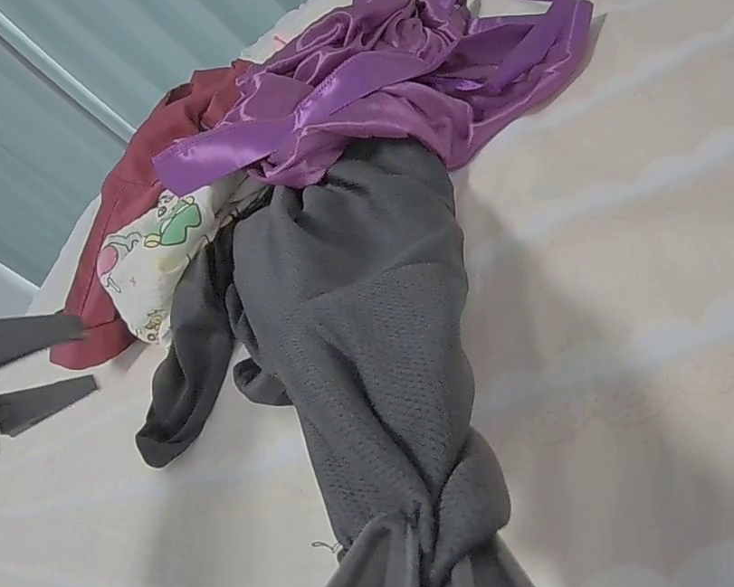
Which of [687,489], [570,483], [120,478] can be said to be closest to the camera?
[687,489]

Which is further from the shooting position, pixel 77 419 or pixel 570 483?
pixel 77 419

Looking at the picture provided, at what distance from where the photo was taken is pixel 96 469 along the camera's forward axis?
391 millimetres

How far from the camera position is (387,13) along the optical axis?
337 mm

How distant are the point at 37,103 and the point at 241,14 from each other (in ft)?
3.383

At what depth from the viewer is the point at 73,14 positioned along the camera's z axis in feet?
4.612

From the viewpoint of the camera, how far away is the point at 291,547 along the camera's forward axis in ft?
0.648

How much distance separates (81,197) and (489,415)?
2.499m

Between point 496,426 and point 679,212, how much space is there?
112 millimetres

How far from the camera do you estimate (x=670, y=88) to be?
0.634ft

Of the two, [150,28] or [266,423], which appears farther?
[150,28]

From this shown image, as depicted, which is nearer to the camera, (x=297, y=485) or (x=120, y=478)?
(x=297, y=485)

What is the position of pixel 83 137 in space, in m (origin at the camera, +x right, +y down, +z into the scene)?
(-1.253, -0.665, 1.838)

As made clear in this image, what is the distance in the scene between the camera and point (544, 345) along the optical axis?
0.172 meters

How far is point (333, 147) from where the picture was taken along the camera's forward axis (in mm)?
274

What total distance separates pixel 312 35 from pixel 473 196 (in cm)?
22.2

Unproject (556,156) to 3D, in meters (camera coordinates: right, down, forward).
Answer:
(0.096, -0.070, 0.222)

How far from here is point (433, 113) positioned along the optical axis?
0.872 ft

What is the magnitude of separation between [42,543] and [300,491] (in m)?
0.404

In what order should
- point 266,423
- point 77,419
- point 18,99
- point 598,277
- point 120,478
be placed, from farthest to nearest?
point 18,99 > point 77,419 > point 120,478 > point 266,423 > point 598,277

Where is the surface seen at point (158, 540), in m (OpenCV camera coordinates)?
(-0.135, 0.157, 0.270)

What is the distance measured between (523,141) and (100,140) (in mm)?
2126

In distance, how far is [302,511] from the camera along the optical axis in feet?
0.672
